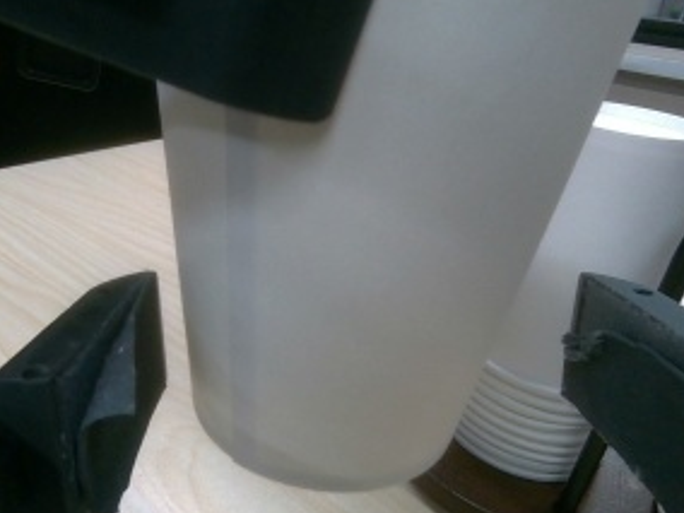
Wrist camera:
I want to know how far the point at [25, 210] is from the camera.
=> approx. 38cm
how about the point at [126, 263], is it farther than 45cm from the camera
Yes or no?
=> no
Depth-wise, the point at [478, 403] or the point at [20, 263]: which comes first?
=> the point at [478, 403]
